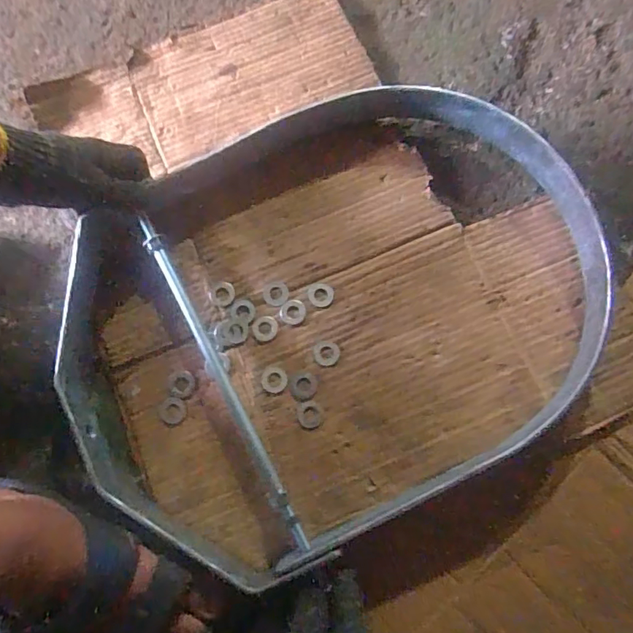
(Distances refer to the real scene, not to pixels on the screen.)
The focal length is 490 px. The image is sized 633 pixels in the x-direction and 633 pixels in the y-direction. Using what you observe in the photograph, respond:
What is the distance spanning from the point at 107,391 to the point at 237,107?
0.332m

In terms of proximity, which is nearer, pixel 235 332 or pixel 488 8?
pixel 235 332

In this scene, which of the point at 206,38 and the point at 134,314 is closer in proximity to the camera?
the point at 134,314

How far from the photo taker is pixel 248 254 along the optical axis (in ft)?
1.625

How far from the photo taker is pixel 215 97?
54.2 cm

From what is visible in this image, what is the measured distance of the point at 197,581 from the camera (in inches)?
15.76

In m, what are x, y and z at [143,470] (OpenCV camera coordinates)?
(-0.161, 0.144, 0.457)

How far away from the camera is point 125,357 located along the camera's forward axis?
48.1cm

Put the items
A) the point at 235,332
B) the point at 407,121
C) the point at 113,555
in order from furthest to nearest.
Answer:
1. the point at 407,121
2. the point at 235,332
3. the point at 113,555

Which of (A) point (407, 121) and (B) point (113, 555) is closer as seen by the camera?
(B) point (113, 555)

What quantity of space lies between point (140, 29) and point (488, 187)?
1.472 ft

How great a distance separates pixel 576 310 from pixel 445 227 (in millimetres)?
151

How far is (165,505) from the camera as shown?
449mm

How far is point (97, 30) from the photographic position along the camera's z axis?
0.586 m

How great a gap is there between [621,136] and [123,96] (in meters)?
0.553

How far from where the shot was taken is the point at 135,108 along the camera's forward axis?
54.7cm

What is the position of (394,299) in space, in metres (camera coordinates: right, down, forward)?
(0.077, -0.017, 0.483)

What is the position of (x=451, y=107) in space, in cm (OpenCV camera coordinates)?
(13.7, -21.3, 49.9)

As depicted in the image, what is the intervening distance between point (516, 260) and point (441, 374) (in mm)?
140

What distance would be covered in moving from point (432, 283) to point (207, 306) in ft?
0.735

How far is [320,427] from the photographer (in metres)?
0.454

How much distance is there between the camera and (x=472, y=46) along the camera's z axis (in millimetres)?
565

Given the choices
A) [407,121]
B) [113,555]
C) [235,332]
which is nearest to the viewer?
[113,555]
